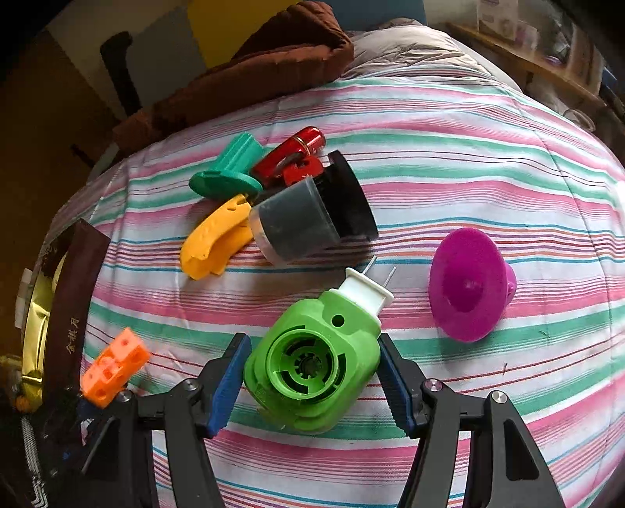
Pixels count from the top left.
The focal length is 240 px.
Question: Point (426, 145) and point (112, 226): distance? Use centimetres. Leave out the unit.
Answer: 38.9

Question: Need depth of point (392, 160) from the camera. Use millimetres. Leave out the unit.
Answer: 177

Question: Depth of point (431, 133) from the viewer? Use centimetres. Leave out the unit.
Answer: 18.1

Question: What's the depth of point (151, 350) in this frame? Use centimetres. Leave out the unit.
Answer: 15.4

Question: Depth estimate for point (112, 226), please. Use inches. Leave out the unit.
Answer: 9.6

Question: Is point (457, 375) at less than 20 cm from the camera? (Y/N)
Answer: Y.

